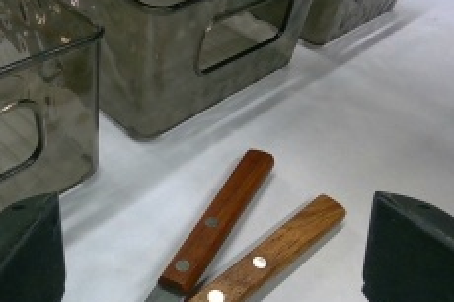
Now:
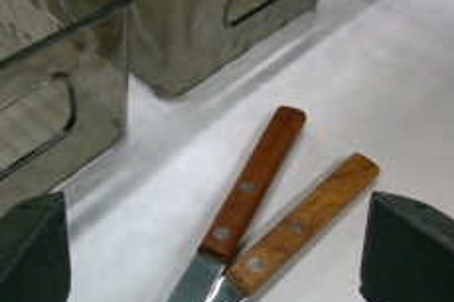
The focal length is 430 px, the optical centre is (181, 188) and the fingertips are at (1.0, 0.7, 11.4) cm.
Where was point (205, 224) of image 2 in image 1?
[168, 258]
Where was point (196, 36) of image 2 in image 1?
[167, 81]
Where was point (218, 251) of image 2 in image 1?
[177, 283]
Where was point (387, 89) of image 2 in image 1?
[355, 139]
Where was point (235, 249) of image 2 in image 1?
[197, 283]
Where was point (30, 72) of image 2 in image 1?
out of view
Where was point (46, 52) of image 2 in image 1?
[13, 78]
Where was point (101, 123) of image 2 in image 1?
[71, 157]
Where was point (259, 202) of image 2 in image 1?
[224, 237]
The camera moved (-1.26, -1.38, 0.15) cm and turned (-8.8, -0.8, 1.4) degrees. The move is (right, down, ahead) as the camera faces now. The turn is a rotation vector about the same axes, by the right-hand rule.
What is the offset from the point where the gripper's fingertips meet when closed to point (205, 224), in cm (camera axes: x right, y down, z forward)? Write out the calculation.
Match in image 1: (168, 258)
Lens distortion: small
Corrected for the turn = (168, 258) rotated by (8.8, 0.8, -1.4) degrees = (175, 192)
Parallax in y = 192 - 224 = -32 px
Pixels from centre = 192 - 188 = 4 px
Depth = (focal length * move down - pixels from centre * move ahead) / parallax = (430 * (-1.38) - 4 * 0.15) / (-32) = (-593.4 - 0.6) / (-32) = -594 / (-32) = 18.6 cm
Right of the camera = (x - centre x) * depth / focal length = (205 - 181) * 18.6 / 430 = 1.0 cm
Down from the camera = (y - centre y) * depth / focal length = (224 - 188) * 18.6 / 430 = 1.6 cm
Offset = (right, down, depth) - fingertips = (1.0, 1.6, 18.6) - (1.0, 0.7, 11.4) = (0.0, 0.9, 7.2) cm
Between the fingers? no
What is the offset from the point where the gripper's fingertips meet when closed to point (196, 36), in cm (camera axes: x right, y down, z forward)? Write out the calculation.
Match in image 1: (167, 81)
Lens distortion: small
Corrected for the turn = (167, 81) rotated by (8.8, 0.8, -1.4) degrees = (169, 8)
Parallax in y = 8 - 36 = -28 px
Pixels from centre = 8 - 188 = -180 px
Depth = (focal length * move down - pixels from centre * move ahead) / parallax = (430 * (-1.38) - (-180) * 0.15) / (-28) = (-593.4 - (-27)) / (-28) = -566.4 / (-28) = 20.2 cm
Right of the camera = (x - centre x) * depth / focal length = (196 - 181) * 20.2 / 430 = 0.7 cm
Down from the camera = (y - centre y) * depth / focal length = (36 - 188) * 20.2 / 430 = -7.1 cm
Offset = (right, down, depth) - fingertips = (0.7, -7.1, 20.2) - (1.0, 0.7, 11.4) = (-0.3, -7.8, 8.8) cm
Between the fingers? no
